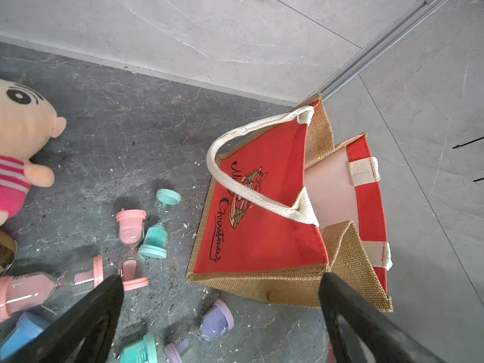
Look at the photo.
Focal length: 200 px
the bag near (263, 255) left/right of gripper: Right.
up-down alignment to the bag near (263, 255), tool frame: 10 cm down.
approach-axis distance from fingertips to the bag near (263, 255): 11 cm.
